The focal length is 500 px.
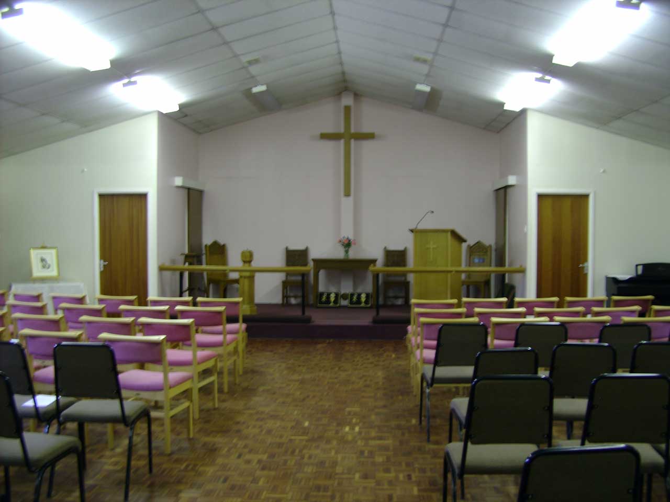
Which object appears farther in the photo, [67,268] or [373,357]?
[67,268]

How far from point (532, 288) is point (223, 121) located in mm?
6290

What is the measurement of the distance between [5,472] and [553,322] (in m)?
3.35

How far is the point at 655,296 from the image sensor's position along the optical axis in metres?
6.86

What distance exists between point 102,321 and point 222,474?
1459mm

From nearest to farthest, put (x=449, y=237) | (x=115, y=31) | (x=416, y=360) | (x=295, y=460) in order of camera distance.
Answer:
(x=295, y=460) → (x=416, y=360) → (x=115, y=31) → (x=449, y=237)

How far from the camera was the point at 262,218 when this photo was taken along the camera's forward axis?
32.8 feet

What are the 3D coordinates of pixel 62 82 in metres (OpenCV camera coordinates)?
(-3.23, -1.99, 5.95)

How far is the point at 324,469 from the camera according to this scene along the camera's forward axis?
2.98 m

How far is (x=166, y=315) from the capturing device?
420 cm

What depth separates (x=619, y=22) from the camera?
14.8 feet

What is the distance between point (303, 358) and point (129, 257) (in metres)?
3.80

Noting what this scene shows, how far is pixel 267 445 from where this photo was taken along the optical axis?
334 cm

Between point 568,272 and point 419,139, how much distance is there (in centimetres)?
375

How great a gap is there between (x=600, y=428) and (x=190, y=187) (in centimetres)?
831

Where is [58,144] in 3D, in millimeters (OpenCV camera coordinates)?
(-4416, -1703, 8039)

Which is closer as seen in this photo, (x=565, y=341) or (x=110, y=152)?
(x=565, y=341)

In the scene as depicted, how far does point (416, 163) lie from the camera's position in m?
9.80

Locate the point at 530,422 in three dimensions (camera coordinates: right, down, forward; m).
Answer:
(0.86, 0.75, 2.21)

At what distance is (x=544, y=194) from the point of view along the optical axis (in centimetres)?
779

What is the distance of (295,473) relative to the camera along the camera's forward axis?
2.93 meters

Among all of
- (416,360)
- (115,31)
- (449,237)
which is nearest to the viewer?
(416,360)

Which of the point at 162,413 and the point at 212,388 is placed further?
the point at 212,388
